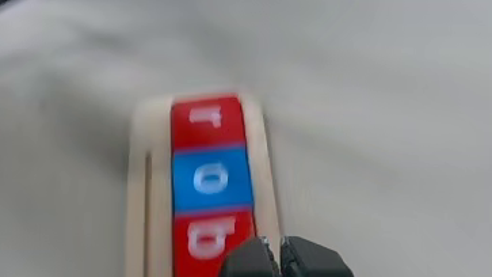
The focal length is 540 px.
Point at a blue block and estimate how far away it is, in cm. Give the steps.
Location: (209, 177)
Endpoints: (173, 183), (250, 176)
Size in pixels = √((250 − 173)² + (183 − 176)²) = 77 px
True size ≈ 3.1 cm
Distance from the camera = focal length × true size / size in pixels = 540 × 3.1 / 77 = 21.7 cm
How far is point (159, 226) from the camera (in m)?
0.21
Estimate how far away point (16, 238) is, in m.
0.22
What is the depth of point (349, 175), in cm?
22.9
